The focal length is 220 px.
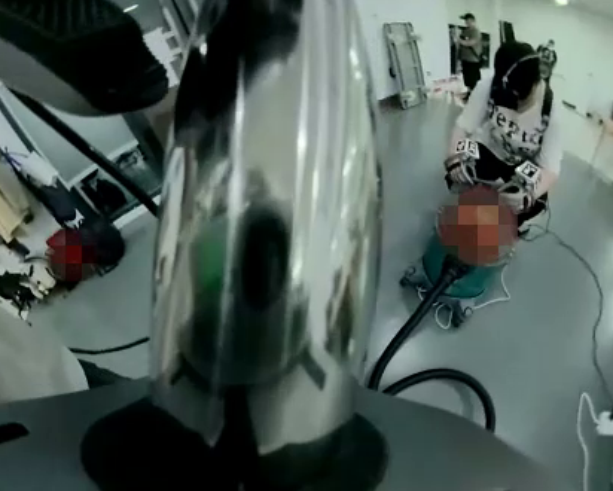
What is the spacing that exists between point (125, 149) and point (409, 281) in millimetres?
2500

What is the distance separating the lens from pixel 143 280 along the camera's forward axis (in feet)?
4.272

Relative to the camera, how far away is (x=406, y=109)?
2864mm

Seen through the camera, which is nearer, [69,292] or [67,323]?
[67,323]

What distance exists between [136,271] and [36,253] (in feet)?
3.502

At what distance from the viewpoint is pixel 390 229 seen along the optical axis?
1.379 m

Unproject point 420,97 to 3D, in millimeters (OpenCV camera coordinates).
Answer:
(1713, -2053, 2927)

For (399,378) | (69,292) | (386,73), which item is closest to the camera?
(399,378)

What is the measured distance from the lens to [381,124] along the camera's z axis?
254.5cm

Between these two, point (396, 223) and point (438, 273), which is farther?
point (396, 223)

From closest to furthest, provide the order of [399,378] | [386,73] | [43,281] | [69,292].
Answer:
[399,378], [43,281], [69,292], [386,73]

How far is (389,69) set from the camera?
2666mm

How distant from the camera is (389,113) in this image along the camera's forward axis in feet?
9.152

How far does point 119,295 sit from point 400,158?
2.536 m

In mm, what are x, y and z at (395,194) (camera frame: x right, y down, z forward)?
(629, -356, 1611)

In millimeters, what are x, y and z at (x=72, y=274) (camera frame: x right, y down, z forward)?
(-1964, 234, 1240)

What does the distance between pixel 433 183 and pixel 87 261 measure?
2.825m

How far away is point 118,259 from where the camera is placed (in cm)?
147.7

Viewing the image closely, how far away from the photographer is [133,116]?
147.8cm

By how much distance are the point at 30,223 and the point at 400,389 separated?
9.210 ft

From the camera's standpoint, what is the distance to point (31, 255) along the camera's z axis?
1.010 metres

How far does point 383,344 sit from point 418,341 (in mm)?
156

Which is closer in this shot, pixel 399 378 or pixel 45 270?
pixel 399 378
